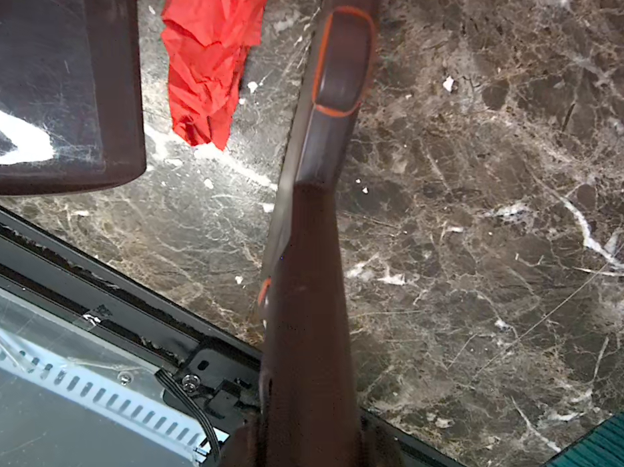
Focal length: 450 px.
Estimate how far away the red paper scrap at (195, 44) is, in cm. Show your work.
Physical size ≈ 4.4 cm
Edge pixels: (162, 37), (246, 56)
Size in pixels = √((246 − 162)² + (56 − 37)²) = 86 px
Depth = focal length × physical size / size in pixels = 450 × 4.4 / 86 = 23.0 cm
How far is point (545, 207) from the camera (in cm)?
30.3
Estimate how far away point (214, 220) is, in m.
0.301
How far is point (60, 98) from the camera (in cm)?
25.2
